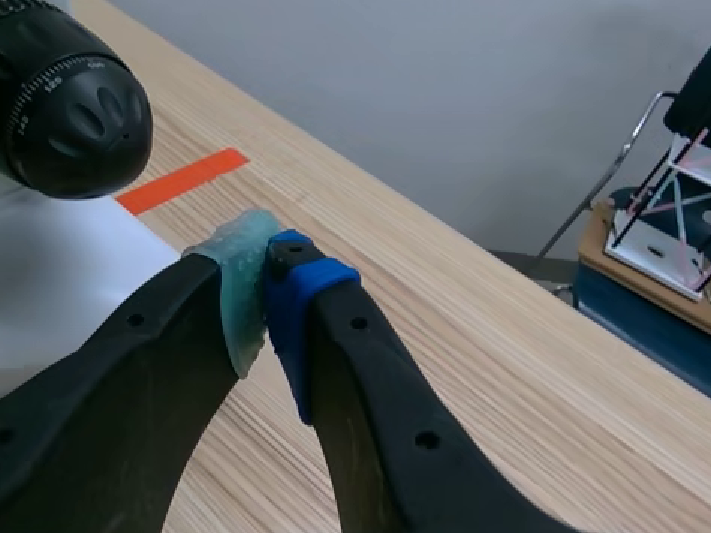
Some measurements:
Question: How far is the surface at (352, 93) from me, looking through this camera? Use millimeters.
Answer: 1127 mm.

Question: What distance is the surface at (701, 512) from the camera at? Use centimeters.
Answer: 30.5 cm.

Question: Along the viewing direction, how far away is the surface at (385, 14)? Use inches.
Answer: 40.0 in.

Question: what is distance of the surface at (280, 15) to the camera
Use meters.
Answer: 0.996 m.

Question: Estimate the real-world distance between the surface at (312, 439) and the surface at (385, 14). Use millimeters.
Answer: 911 mm.

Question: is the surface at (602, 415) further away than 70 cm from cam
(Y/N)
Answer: N.

